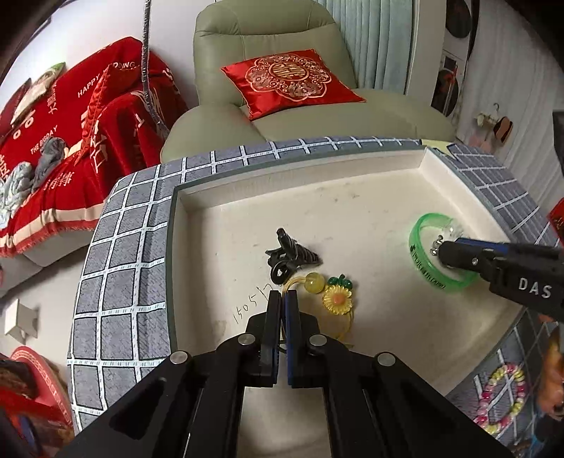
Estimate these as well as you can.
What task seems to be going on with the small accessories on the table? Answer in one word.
Sorting

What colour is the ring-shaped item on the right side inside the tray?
Green

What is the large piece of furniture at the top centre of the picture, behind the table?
A padded armchair

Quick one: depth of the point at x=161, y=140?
approx. 0.537 m

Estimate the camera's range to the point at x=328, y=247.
approx. 0.162 m

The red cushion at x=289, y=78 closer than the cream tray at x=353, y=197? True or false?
false

